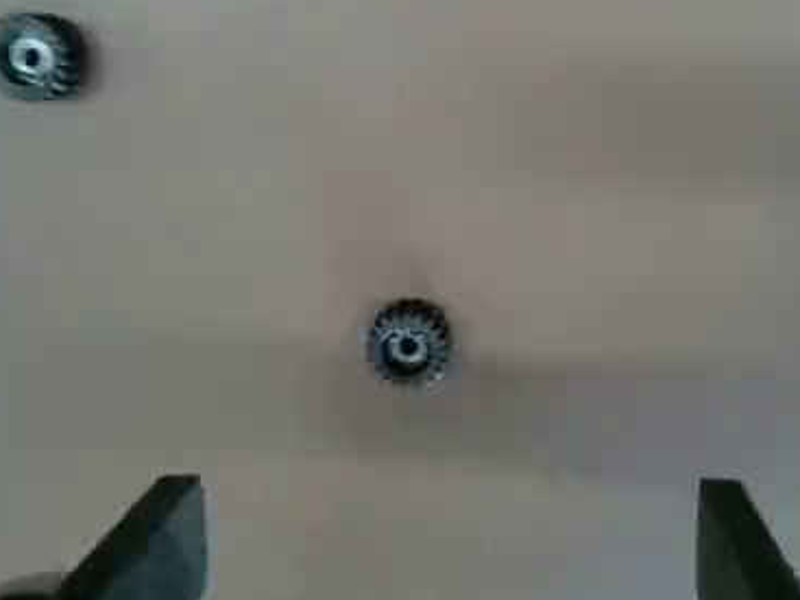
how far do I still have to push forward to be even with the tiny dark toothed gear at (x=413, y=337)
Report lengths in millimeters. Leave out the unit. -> 62
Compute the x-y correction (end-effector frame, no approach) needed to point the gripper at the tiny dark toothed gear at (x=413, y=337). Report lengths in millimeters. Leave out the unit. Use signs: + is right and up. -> (-15, 12)
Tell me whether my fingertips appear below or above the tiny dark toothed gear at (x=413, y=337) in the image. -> below
